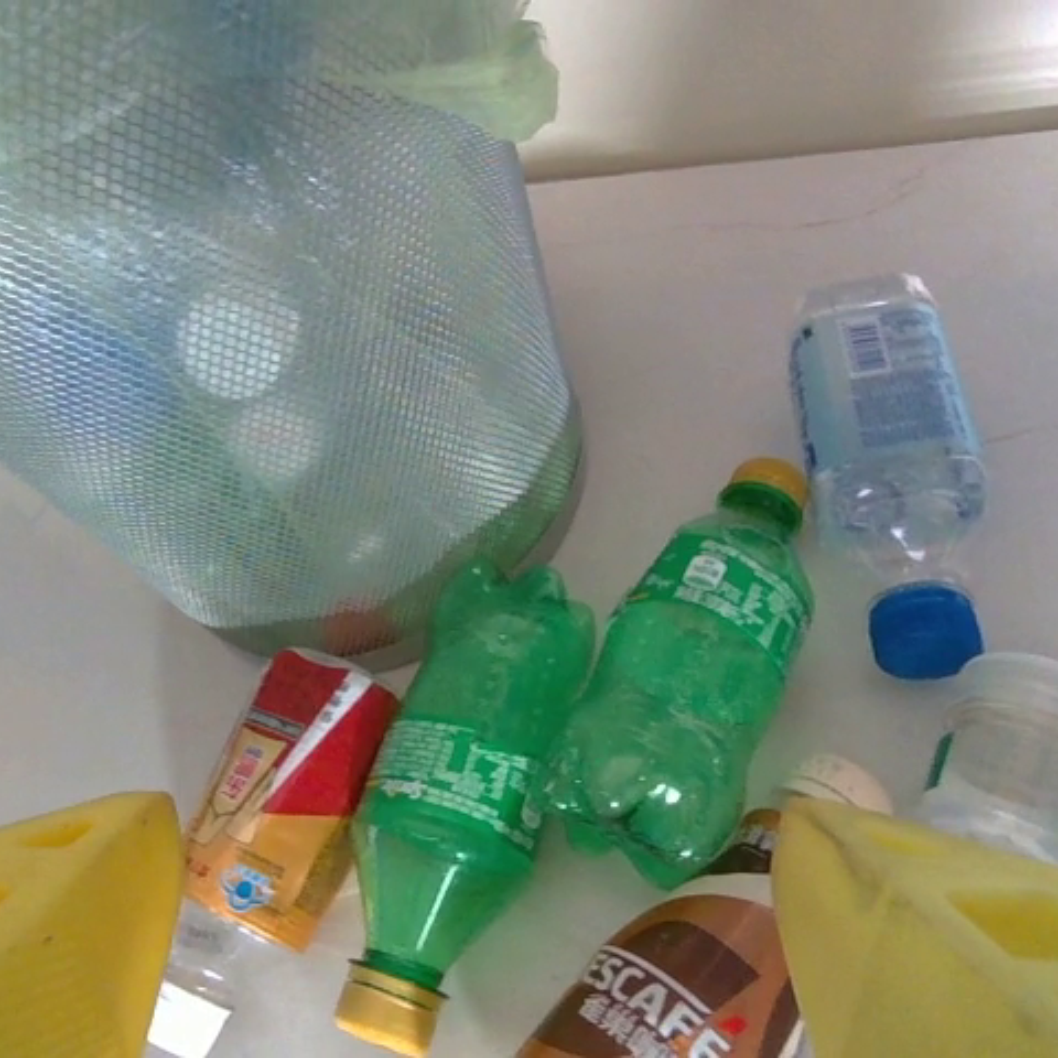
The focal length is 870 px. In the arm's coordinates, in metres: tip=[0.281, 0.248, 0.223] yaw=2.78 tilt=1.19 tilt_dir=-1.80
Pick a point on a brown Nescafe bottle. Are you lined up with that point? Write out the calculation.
Brown Nescafe bottle: at (688, 981)
Where the gripper would land, going straight down: below the image
Gap right in the image ≈ 0.007 m
Gap up in the image ≈ 0.019 m
Image right, in the arm's axes = (cos(yaw), sin(yaw)) = (cos(2.78), sin(2.78)) = (-0.935, 0.354)
Image up, in the arm's axes = (-sin(yaw), cos(yaw)) = (-0.354, -0.935)
Move = gap right × image right + gap up × image up = 0.007 × (-0.935, 0.354) + 0.019 × (-0.354, -0.935) = (-0.013, -0.015) m
Target = tip + move = (0.281, 0.248) + (-0.013, -0.015) = (0.268, 0.233) m
Distance to move = √((-0.013)² + (-0.015)²) = 0.01985 m
Lined up (within 0.02 m)? 0.01985 < 0.02, so yes
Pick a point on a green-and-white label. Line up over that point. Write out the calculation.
Green-and-white label: at (439, 765)
Where the gripper would land, going straight down: below the image
Gap right in the image ≈ -0.060 m
Gap up in the image ≈ 0.083 m
Image right, in the arm's axes = (cos(yaw), sin(yaw)) = (cos(2.78), sin(2.78)) = (-0.935, 0.354)
Image up, in the arm's axes = (-sin(yaw), cos(yaw)) = (-0.354, -0.935)
Move = gap right × image right + gap up × image up = -0.060 × (-0.935, 0.354) + 0.083 × (-0.354, -0.935) = (0.027, -0.099) m
Target = tip + move = (0.281, 0.248) + (0.027, -0.099) = (0.308, 0.149) m
Distance to move = √(0.027² + (-0.099)²) = 0.103 m
Lined up to begin with (within 0.02 m)? 0.103 ≥ 0.02, so no
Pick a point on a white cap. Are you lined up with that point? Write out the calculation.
White cap: at (821, 776)
Where the gripper would land, going straight down: below the image
Gap right in the image ≈ 0.052 m
Gap up in the image ≈ 0.075 m
Image right, in the arm's axes = (cos(yaw), sin(yaw)) = (cos(2.78), sin(2.78)) = (-0.935, 0.354)
Image up, in the arm's axes = (-sin(yaw), cos(yaw)) = (-0.354, -0.935)
Move = gap right × image right + gap up × image up = 0.052 × (-0.935, 0.354) + 0.075 × (-0.354, -0.935) = (-0.075, -0.052) m
Target = tip + move = (0.281, 0.248) + (-0.075, -0.052) = (0.206, 0.196) m
Distance to move = √((-0.075)² + (-0.052)²) = 0.091 m
Lined up (within 0.02 m)? 0.091 ≥ 0.02, so no
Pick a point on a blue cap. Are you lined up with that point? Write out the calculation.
Blue cap: at (924, 629)
Where the gripper would land, going straight down: below the image
Gap right in the image ≈ 0.093 m
Gap up in the image ≈ 0.118 m
Image right, in the arm's axes = (cos(yaw), sin(yaw)) = (cos(2.78), sin(2.78)) = (-0.935, 0.354)
Image up, in the arm's axes = (-sin(yaw), cos(yaw)) = (-0.354, -0.935)
Move = gap right × image right + gap up × image up = 0.093 × (-0.935, 0.354) + 0.118 × (-0.354, -0.935) = (-0.129, -0.077) m
Target = tip + move = (0.281, 0.248) + (-0.129, -0.077) = (0.152, 0.171) m
Distance to move = √((-0.129)² + (-0.077)²) = 0.150 m
Lined up (within 0.02 m)? 0.150 ≥ 0.02, so no
